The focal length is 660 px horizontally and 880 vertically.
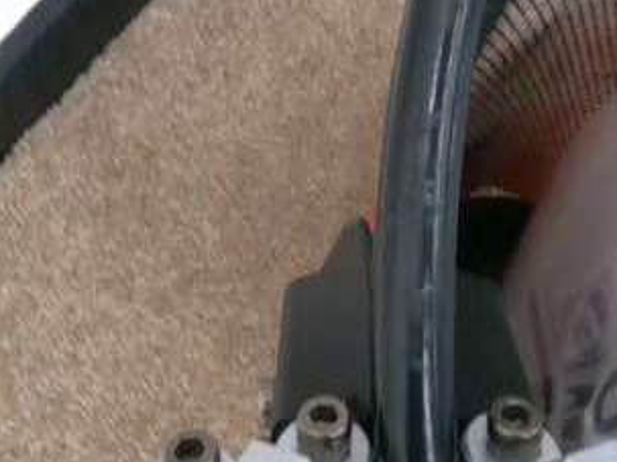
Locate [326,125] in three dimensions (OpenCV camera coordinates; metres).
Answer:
(0.010, -0.041, 0.347)

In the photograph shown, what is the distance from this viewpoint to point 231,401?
324 mm

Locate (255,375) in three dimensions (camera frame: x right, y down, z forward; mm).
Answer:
(-26, 54, 326)

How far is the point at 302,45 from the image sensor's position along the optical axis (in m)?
0.352

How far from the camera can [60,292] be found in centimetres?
32.8

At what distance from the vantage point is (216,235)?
0.336m

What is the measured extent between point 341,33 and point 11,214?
182 millimetres

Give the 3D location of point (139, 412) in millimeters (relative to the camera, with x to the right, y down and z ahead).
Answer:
(-82, 66, 321)

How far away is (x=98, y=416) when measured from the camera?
320mm

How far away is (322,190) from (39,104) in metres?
0.143

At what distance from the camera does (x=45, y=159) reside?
334 millimetres

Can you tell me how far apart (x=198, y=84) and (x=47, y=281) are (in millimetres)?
106

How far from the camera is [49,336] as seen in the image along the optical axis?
0.325 m

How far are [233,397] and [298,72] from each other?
0.131 metres

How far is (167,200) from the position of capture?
1.106 feet

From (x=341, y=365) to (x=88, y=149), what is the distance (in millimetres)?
266

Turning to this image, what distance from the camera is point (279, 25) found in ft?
1.158
